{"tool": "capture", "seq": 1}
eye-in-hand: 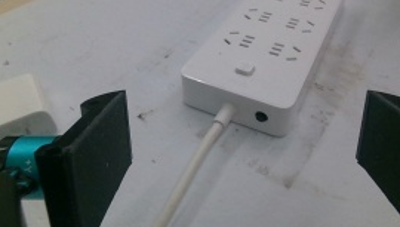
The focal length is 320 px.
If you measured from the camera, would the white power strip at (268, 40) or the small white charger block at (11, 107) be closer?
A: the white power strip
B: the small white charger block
B
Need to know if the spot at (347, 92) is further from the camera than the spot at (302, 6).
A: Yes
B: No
B
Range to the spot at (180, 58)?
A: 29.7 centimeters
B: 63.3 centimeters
A
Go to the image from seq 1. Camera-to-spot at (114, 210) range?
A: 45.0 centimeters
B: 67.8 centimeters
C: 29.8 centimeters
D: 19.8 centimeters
D
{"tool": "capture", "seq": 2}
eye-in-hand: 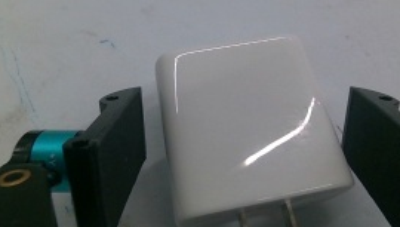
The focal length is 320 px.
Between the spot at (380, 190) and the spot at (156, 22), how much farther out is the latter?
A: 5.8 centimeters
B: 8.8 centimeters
A
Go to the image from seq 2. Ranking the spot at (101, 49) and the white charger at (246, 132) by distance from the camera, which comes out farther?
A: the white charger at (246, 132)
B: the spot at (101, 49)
B
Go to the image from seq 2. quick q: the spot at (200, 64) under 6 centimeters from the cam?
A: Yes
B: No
B
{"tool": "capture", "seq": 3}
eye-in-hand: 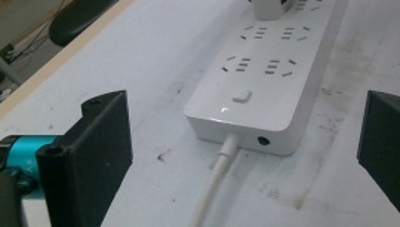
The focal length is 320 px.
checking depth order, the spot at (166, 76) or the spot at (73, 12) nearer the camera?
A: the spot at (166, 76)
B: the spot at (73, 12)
A
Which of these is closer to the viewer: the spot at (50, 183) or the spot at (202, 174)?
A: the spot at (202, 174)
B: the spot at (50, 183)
B
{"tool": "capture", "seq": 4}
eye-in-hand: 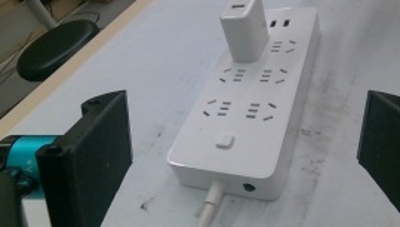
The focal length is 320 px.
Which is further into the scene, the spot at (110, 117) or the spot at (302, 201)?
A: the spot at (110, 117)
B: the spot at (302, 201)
B
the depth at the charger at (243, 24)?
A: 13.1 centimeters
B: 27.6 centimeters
B
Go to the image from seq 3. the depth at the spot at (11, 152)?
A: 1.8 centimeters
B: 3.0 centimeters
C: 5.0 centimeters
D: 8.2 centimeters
D
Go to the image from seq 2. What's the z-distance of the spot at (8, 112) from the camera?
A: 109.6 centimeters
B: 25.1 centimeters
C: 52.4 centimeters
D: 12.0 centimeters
D
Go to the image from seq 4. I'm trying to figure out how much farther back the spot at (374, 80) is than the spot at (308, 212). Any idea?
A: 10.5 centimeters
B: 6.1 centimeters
B
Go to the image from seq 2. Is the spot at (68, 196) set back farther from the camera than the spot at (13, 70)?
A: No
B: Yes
A
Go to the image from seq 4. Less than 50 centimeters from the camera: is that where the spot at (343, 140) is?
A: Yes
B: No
A
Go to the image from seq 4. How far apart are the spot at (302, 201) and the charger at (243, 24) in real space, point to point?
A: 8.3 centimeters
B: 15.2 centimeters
B
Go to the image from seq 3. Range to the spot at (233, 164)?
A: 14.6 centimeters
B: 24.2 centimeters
B
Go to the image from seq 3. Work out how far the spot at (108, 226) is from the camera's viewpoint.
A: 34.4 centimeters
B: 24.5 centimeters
B
